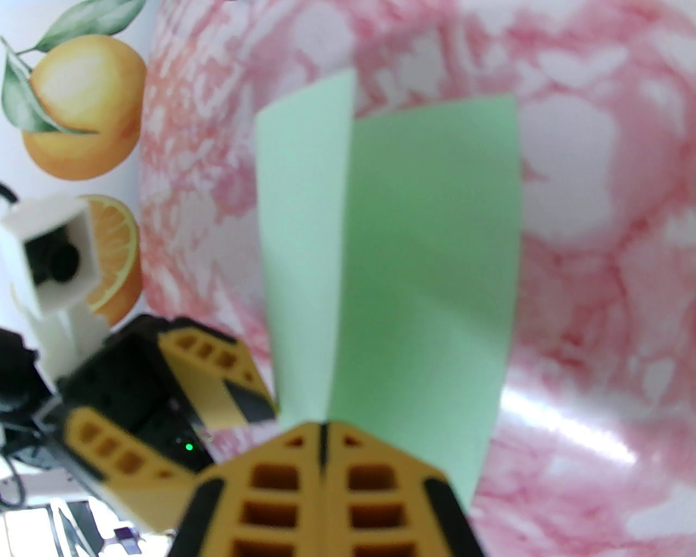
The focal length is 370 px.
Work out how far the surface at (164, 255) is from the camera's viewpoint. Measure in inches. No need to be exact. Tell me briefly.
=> Approximately 17 inches.
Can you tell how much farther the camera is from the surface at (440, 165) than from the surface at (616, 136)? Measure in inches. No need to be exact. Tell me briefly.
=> Looks like 2 inches.
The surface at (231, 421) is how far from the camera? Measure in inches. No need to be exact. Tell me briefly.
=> It's 6 inches away.
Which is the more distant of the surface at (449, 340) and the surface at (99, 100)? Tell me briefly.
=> The surface at (99, 100) is the more distant one.
